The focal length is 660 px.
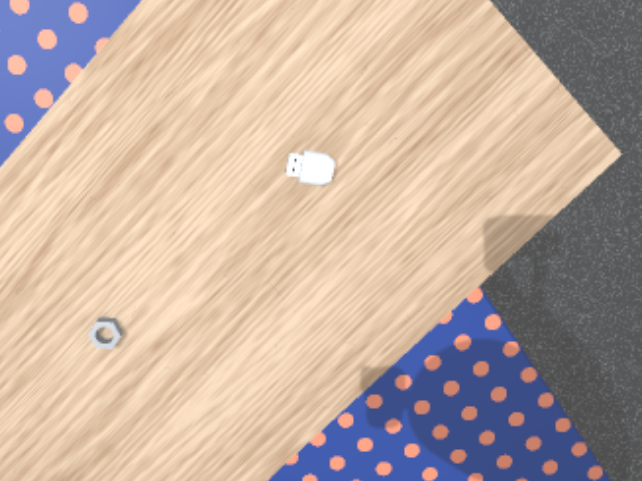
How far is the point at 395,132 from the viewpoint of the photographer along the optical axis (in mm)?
439

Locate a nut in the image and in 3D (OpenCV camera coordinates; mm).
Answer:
[99,338], at (-153, 67, 435)

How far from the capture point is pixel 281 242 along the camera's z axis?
443 millimetres

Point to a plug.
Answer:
(311,167)

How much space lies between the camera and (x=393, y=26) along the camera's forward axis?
0.425m

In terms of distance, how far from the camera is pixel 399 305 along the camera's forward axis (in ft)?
1.520

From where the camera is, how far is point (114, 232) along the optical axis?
0.427m
